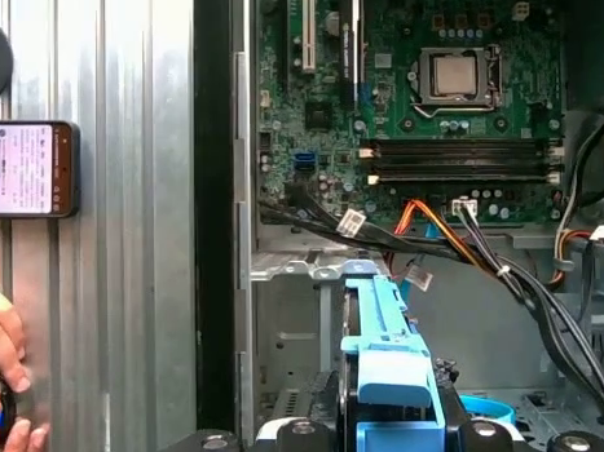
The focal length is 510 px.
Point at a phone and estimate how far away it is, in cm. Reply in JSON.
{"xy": [4, 169], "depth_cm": 41.1}
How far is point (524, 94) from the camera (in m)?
0.412
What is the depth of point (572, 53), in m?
0.410
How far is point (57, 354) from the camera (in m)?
0.423
